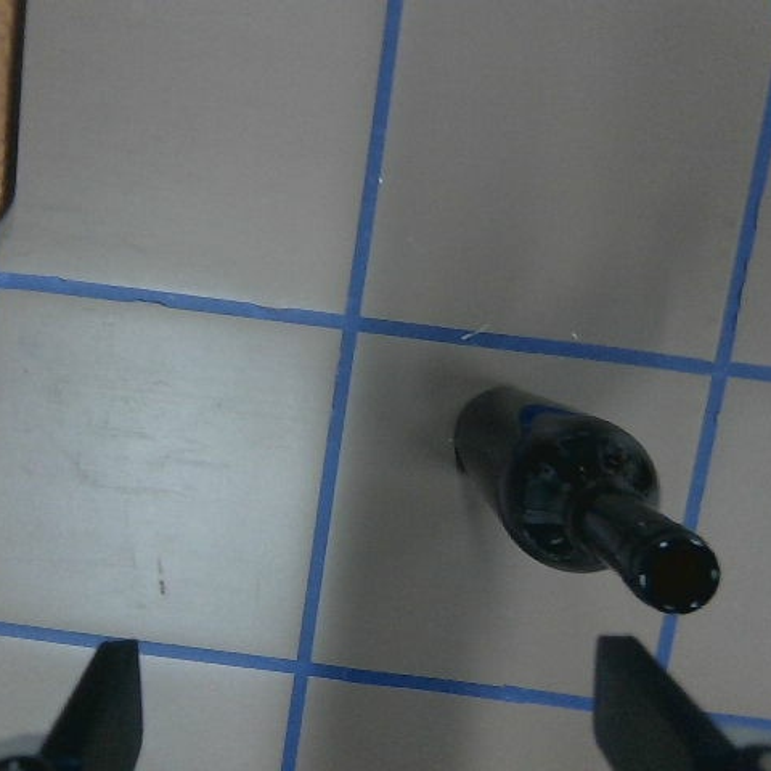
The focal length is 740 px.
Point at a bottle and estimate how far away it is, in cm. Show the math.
Location: (569, 482)
Endpoints: (561, 567), (617, 428)
Apparent size = √((617 - 561)² + (567 - 428)²) = 150 px
Real size ≈ 6.7 cm
Depth = focal length × real size / apparent size = 740 × 6.7 / 150 = 33.1 cm
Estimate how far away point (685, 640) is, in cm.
49.9
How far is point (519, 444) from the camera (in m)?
0.349
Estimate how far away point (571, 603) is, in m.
0.499
